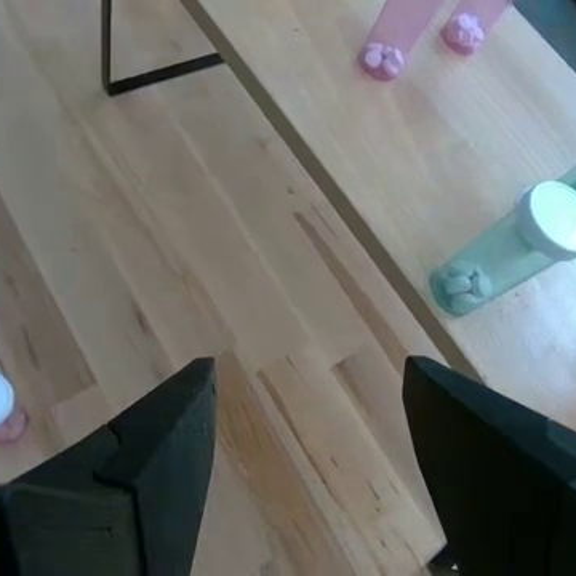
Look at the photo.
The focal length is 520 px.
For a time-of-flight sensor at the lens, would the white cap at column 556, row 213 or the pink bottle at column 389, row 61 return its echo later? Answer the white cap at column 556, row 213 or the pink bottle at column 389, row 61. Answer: The pink bottle.
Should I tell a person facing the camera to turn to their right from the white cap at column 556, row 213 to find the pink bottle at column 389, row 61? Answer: Yes.
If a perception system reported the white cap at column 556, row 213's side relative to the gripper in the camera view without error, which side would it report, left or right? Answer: Right.
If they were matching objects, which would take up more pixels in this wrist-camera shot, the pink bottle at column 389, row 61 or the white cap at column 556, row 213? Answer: The white cap.
